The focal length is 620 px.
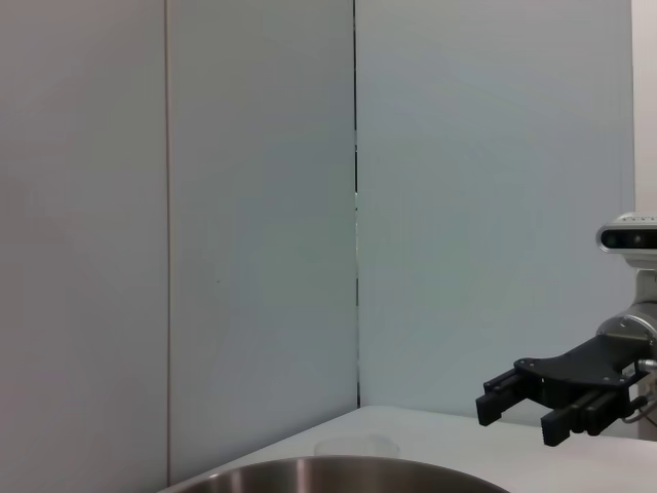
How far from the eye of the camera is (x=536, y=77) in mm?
843

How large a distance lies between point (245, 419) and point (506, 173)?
0.476 meters

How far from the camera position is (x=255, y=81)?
79.3cm

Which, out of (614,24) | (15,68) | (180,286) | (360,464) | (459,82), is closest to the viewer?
(360,464)

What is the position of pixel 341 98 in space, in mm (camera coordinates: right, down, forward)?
(30, -234, 968)

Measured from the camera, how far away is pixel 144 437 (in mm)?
630

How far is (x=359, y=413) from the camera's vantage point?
92.4 centimetres

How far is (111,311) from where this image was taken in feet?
1.970

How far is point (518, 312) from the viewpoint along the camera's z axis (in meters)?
0.848

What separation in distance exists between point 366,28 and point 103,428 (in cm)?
71.8

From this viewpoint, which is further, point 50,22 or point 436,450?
point 436,450

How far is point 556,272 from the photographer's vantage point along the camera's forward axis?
2.692ft

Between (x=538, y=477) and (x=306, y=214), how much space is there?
1.448ft

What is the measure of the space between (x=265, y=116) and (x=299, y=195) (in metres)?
0.121

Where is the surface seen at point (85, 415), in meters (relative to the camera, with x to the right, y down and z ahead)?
(-0.215, 0.152, 0.575)

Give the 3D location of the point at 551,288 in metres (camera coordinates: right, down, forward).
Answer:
(0.301, 0.051, 0.823)

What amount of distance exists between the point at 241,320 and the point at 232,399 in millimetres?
92

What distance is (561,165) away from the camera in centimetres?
82.1

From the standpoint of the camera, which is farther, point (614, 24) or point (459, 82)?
point (459, 82)

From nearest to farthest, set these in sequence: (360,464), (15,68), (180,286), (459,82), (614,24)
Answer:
(360,464), (15,68), (180,286), (614,24), (459,82)

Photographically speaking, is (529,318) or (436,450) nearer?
(436,450)

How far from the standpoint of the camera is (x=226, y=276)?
738 mm

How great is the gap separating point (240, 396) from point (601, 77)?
0.599 meters
